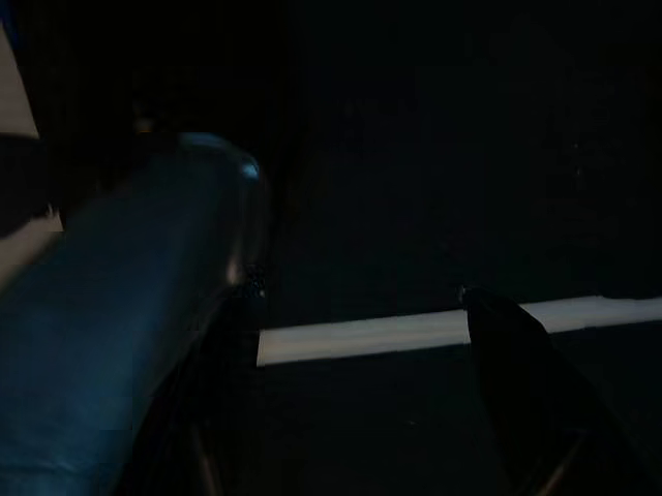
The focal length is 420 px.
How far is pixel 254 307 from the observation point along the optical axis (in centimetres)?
9.8

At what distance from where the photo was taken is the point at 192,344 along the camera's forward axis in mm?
79

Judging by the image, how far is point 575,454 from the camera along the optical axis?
63 mm
